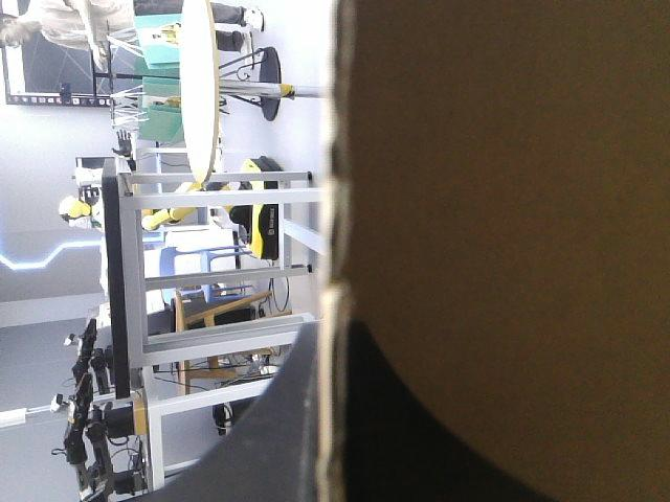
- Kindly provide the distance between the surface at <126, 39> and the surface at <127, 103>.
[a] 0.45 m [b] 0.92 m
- a
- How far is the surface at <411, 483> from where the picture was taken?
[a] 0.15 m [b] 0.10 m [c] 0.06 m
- c
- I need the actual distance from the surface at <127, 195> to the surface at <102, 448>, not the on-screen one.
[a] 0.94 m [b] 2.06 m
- a
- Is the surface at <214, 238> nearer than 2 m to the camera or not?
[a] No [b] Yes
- a
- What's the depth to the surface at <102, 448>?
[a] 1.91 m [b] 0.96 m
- a
